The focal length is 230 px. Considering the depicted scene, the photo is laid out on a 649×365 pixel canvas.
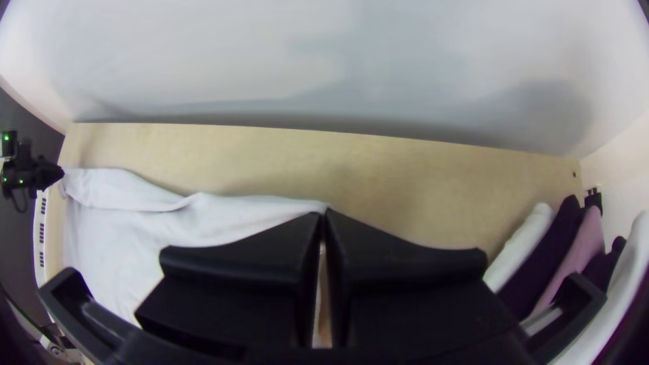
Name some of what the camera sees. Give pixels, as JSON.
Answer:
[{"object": "t-shirt", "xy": [115, 230]}]

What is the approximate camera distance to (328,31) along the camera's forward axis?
0.596 ft

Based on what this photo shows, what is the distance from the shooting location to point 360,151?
0.692 ft

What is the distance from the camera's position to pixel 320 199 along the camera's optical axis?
7.94 inches

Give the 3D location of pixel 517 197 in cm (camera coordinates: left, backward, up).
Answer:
(-18.9, -16.7, -4.2)

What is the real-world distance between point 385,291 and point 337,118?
11.21 inches

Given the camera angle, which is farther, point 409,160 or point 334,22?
point 409,160

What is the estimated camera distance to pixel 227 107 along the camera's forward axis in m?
0.311

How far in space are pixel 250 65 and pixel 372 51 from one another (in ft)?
0.423

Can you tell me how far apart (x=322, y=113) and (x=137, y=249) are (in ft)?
1.017

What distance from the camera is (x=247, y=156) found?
8.97 inches

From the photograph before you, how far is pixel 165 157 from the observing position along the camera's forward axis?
0.248 meters

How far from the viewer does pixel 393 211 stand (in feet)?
0.616

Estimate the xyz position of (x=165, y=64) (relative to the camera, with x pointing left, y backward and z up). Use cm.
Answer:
(20.1, -22.6, 11.4)

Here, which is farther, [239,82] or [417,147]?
[239,82]

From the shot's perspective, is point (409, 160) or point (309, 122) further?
point (309, 122)

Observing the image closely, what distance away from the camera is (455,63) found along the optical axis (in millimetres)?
189

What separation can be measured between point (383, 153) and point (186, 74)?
0.836 ft
